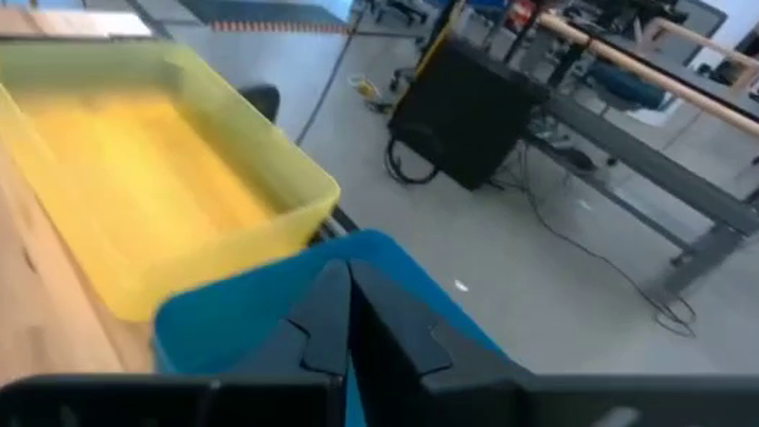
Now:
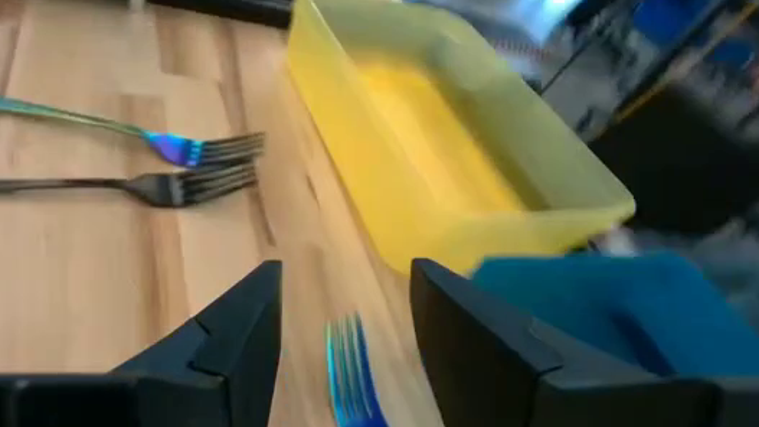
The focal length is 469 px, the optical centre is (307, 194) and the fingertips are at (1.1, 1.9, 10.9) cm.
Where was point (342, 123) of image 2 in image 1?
[48, 188]
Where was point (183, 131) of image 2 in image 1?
out of view
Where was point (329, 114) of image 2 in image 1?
[38, 180]
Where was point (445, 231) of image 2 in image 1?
[140, 280]
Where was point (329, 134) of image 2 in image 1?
[44, 200]
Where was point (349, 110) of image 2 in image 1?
[48, 175]
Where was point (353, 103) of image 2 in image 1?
[49, 168]
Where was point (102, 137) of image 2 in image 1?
out of view
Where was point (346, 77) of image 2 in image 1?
[34, 144]
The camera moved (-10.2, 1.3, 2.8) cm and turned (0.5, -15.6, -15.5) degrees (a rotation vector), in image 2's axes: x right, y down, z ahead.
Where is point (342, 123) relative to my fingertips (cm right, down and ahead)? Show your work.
In image 1: (48, 188)
Lens distortion: small
Without the rotation = (48, 188) rotated by (-0.5, 15.6, 15.5) degrees = (204, 146)
Parallax in x = 204 - 342 = -138 px
Pixels from centre = 204 - 307 = -103 px
Depth = (focal length * move right - pixels from centre * move ahead) / parallax = (469 * (-10.2) - (-103) * 2.8) / (-138) = (-4783.8 - (-288.4)) / (-138) = -4495.4 / (-138) = 32.6 cm
Right of the camera = (x - centre x) * depth / focal length = (342 - 307) * 32.6 / 469 = 2.4 cm
Down from the camera = (y - centre y) * depth / focal length = (123 - 194) * 32.6 / 469 = -4.9 cm
From the fingertips = (right, down, depth) - fingertips = (2.4, -4.9, 32.6) - (1.1, 1.9, 10.9) = (1.3, -6.8, 21.7) cm
Between the fingers? no
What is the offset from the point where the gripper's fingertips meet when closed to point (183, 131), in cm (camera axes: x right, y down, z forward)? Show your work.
In image 1: out of view, so can't triangulate
Estimated depth ≈ 30.4 cm
Right of the camera = (x - centre x) * depth / focal length = (183 - 307) * 30.4 / 469 = -8.0 cm
Down from the camera = (y - centre y) * depth / focal length = (131 - 194) * 30.4 / 469 = -4.1 cm
From the fingertips = (right, down, depth) - fingertips = (-8.0, -4.1, 30.4) - (1.1, 1.9, 10.9) = (-9.1, -6.0, 19.5) cm
Between the fingers? no
